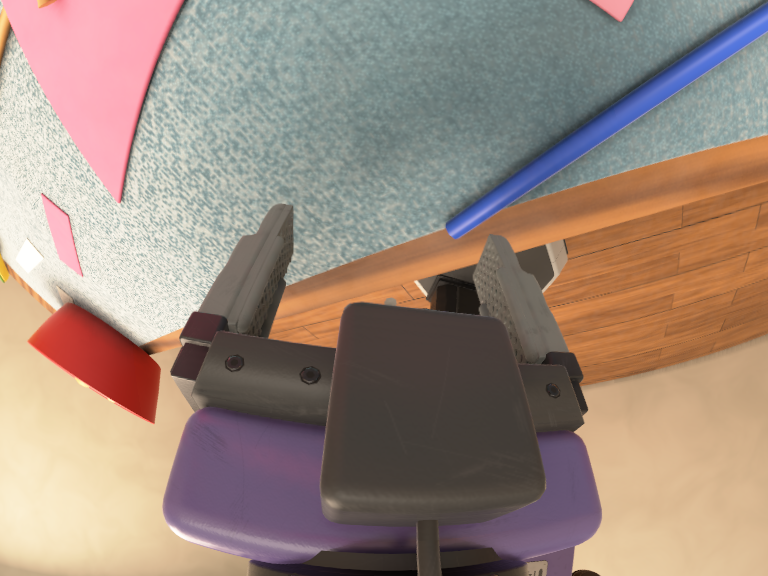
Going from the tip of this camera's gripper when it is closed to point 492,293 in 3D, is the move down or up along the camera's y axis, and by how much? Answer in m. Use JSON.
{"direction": "down", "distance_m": 0.025}

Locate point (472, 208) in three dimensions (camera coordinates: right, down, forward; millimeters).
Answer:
(48, -43, 166)

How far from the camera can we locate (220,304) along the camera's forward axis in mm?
90

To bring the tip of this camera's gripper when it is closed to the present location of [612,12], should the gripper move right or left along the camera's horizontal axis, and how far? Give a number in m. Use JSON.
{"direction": "right", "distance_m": 0.091}

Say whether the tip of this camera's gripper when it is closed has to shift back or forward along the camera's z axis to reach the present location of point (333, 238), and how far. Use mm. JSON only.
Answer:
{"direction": "forward", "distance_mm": 58}

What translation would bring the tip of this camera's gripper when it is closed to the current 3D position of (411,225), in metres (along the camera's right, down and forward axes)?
(0.014, -0.015, 0.037)

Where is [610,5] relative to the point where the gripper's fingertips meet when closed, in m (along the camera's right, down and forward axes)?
(0.089, -0.092, -0.086)

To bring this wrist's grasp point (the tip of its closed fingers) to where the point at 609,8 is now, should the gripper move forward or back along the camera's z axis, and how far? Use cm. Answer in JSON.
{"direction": "back", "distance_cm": 8.4}

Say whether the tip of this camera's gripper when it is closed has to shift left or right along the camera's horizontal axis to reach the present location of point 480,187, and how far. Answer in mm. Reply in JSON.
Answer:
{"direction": "right", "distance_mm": 49}

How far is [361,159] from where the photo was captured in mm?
164

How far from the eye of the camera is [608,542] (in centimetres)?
113.1

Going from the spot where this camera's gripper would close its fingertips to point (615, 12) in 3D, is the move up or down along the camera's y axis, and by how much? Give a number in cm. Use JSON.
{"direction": "up", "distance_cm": 9.0}

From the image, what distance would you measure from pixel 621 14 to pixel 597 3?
1.2 centimetres

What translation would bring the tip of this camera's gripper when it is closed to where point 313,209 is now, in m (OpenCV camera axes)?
(-0.047, -0.027, 0.041)

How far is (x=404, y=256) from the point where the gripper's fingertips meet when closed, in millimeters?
81

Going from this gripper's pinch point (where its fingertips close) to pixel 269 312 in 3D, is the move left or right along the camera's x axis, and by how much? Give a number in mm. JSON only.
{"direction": "left", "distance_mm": 48}

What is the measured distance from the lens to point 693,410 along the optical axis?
1.256 meters

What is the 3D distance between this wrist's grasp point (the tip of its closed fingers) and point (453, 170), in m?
0.051
